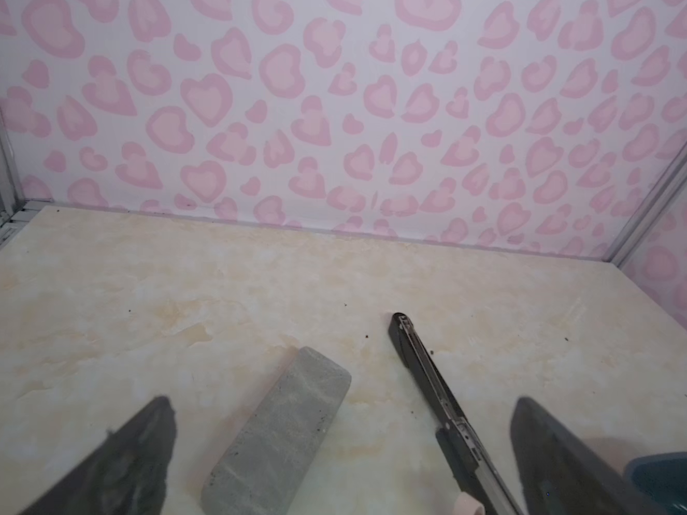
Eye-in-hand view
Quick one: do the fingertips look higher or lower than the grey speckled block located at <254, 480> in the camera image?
higher
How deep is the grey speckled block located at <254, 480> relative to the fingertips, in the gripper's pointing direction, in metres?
~0.103 m
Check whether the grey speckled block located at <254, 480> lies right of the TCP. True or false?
false
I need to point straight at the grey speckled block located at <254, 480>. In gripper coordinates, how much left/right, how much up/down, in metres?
left 0.067 m, down 0.218 m
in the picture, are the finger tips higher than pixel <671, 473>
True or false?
true
